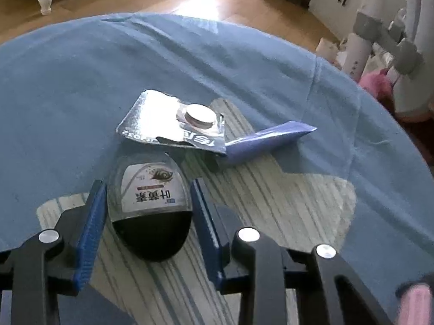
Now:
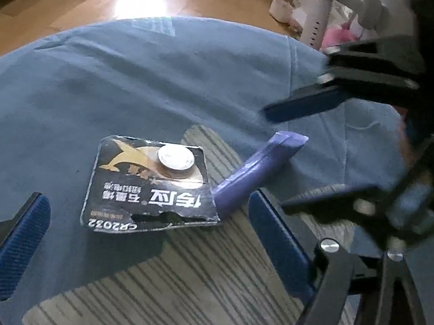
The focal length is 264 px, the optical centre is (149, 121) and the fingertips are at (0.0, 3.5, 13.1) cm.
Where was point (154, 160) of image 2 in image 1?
[183, 111]
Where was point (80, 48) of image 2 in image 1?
[138, 26]
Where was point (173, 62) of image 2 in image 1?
[212, 51]
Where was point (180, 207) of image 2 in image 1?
[197, 142]
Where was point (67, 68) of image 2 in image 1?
[125, 37]
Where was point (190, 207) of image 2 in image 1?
[205, 144]
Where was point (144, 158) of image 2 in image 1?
[175, 108]
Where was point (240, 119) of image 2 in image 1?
[259, 103]
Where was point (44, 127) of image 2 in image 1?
[97, 73]
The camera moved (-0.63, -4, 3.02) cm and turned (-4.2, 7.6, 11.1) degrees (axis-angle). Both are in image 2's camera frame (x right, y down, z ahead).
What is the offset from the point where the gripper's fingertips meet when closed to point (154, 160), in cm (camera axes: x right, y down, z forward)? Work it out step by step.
Match in image 1: (183, 111)
Lens distortion: small
Without the rotation = (183, 111) rotated by (4.2, -7.6, -11.1) degrees = (144, 89)
Parallax in y = 89 − 160 = -71 px
Pixels from centre = 89 − 121 = -32 px
Depth = (focal length × move down − pixels from centre × move ahead) ÷ parallax = (264 × (-4) − (-32) × 3.02) ÷ (-71) = (-1056 − (-96.64)) ÷ (-71) = -959.36 ÷ (-71) = 13.5 cm
Right of the camera = (x − centre x) × depth ÷ focal length = (154 − 149) × 13.5 ÷ 264 = 0.3 cm
Down from the camera = (y − centre y) × depth ÷ focal length = (160 − 121) × 13.5 ÷ 264 = 2.0 cm
From the fingertips = (right, down, depth) − fingertips = (0.3, 2.0, 13.5) − (0.0, 3.5, 13.1) = (0.3, -1.5, 0.4) cm
Between the fingers? maybe
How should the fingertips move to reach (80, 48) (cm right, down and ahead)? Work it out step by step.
Match in image 1: (138, 26)
Lens distortion: small
Without the rotation = (138, 26) rotated by (4.2, -7.6, -11.1) degrees = (81, 9)
Parallax in y = 9 − 48 = -39 px
Pixels from centre = 9 − 121 = -112 px
Depth = (focal length × move down − pixels from centre × move ahead) ÷ parallax = (264 × (-4) − (-112) × 3.02) ÷ (-39) = (-1056 − (-338.24)) ÷ (-39) = -717.76 ÷ (-39) = 18.4 cm
Right of the camera ≈ -5.1 cm
Down from the camera ≈ -5.4 cm
From the fingertips = (right, down, depth) − fingertips = (-5.1, -5.4, 18.4) − (0.0, 3.5, 13.1) = (-5.1, -8.9, 5.3) cm
Between the fingers? no
